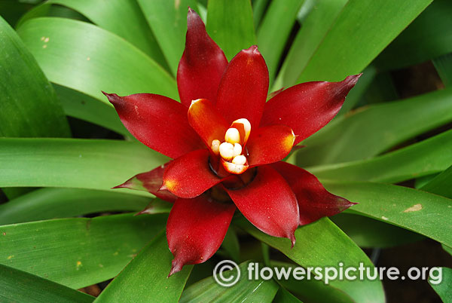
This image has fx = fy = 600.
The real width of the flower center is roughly 15 mm.
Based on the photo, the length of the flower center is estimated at 23 mm.
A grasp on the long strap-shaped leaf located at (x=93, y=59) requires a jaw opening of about 36 mm.
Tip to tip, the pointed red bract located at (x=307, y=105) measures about 50 mm.
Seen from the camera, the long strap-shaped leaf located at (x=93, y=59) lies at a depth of 319 mm.
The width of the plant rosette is 117 mm.
